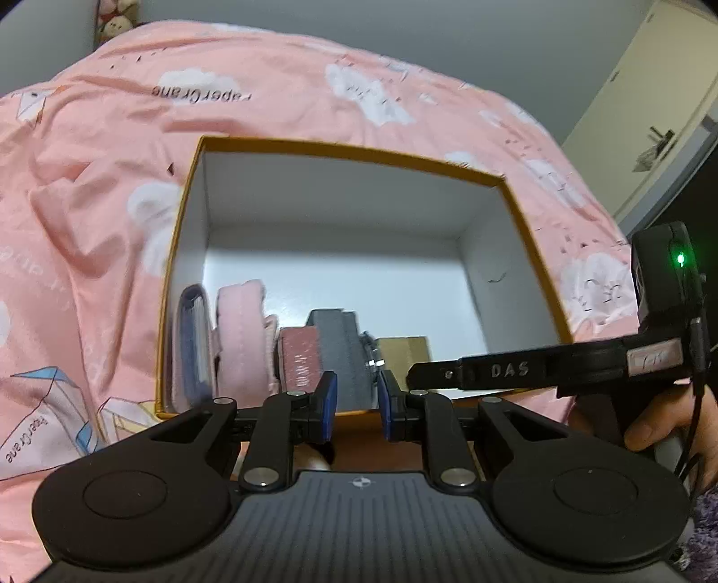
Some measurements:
How far does the camera sit from the point at (320, 92)?
1: 0.493 meters 2: 0.253 meters
1
How far does the camera sit from the point at (308, 400)?
1: 0.063 meters 2: 0.108 meters
2
How far does the camera sit from the point at (496, 142)?
1: 0.344 meters 2: 0.165 meters 3: 0.715 meters
3
How far does the camera sit from the point at (304, 169)?
1: 0.253 meters 2: 0.134 meters 3: 0.071 meters 4: 0.480 meters
1
How far does the camera sit from the point at (204, 353)?
1: 0.057 meters 2: 0.155 meters 3: 0.094 meters
2
How far does the camera sit from the point at (141, 190)?
1: 0.492 meters 2: 0.246 meters 3: 0.983 meters 4: 1.965 meters
2
